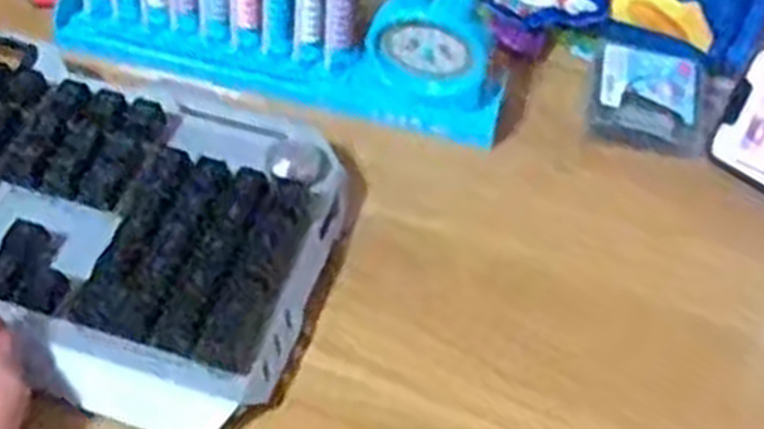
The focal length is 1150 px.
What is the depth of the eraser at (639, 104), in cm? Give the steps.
Endpoints: (591, 91), (702, 110)
True size ≈ 5.7 cm
Apparent size = √((702 - 591)² + (110 - 91)²) = 113 px
Distance = focal length × true size / apparent size = 1150 × 5.7 / 113 = 58.0 cm
